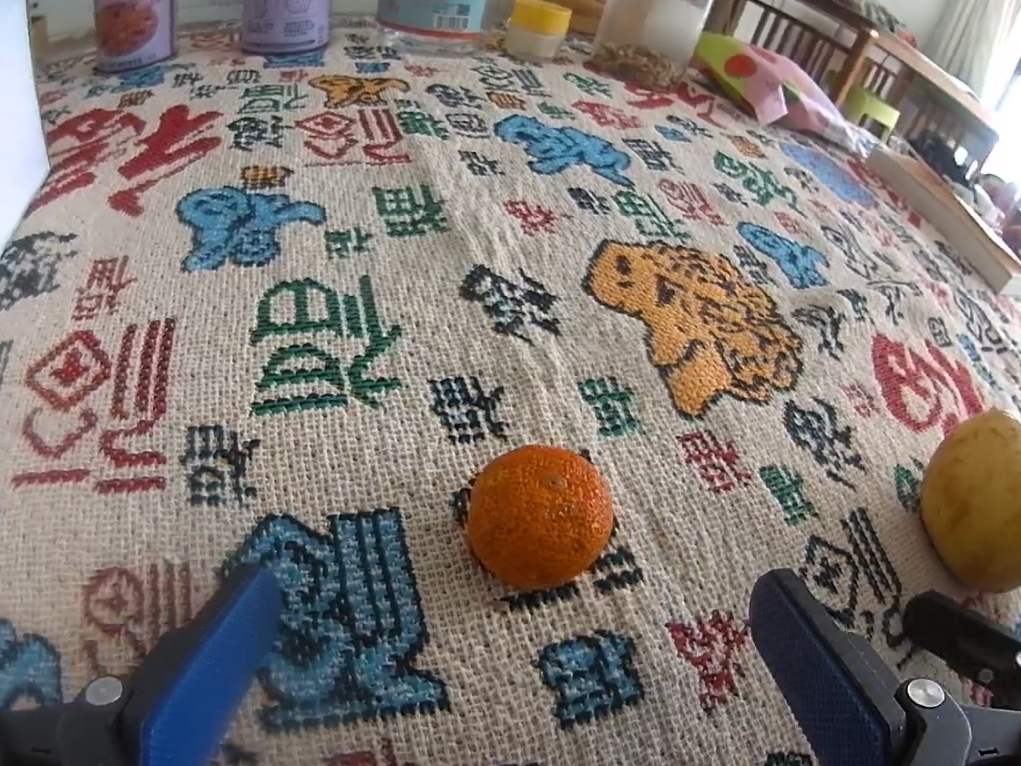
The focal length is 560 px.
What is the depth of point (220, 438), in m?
0.131
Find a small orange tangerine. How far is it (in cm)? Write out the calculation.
Position in the image: (541, 516)
Opposite edges: (463, 532), (612, 502)
Size in the image = sqrt((612 - 463)^2 + (532 - 502)^2) = 152 px
True size: about 3.3 cm
Distance from the camera = focal length * true size / size in the image = 560 * 3.3 / 152 = 12.2 cm
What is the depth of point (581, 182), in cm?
25.4
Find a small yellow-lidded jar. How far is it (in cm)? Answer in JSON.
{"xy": [538, 25], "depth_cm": 35.6}
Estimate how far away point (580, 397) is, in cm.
16.8
